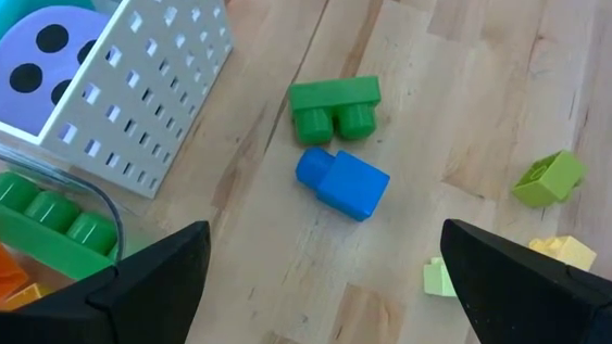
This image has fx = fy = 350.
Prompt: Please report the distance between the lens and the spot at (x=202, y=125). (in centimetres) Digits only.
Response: 26.9

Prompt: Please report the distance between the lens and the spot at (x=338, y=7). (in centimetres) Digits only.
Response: 30.1

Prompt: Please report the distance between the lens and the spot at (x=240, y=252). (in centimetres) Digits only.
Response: 24.6

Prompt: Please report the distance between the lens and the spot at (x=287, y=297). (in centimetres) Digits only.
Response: 24.0

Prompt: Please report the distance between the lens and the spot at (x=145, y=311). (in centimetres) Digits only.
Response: 6.9

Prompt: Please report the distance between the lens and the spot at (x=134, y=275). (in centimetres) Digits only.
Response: 6.9

